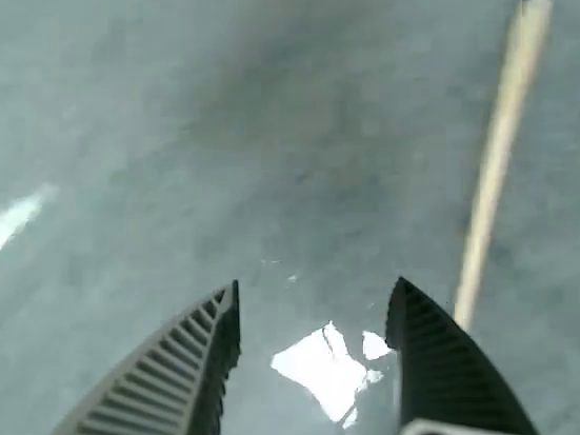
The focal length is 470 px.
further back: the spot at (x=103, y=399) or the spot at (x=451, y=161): spot at (x=451, y=161)
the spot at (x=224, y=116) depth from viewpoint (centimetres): 18.5
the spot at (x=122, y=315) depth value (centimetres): 20.2
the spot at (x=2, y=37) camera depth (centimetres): 18.7
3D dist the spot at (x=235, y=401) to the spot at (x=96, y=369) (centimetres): 6.3
